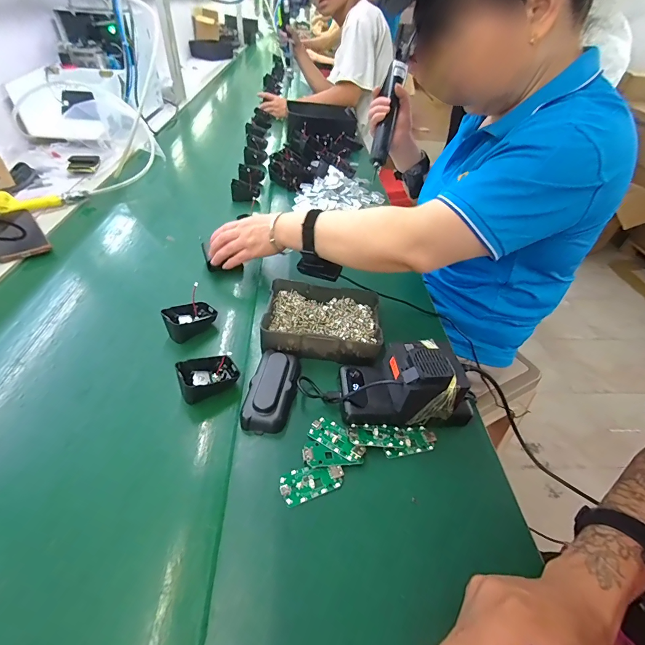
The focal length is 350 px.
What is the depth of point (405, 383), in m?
0.362
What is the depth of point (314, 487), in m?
0.343
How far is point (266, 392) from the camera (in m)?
0.395
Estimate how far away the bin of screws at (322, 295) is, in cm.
49.1
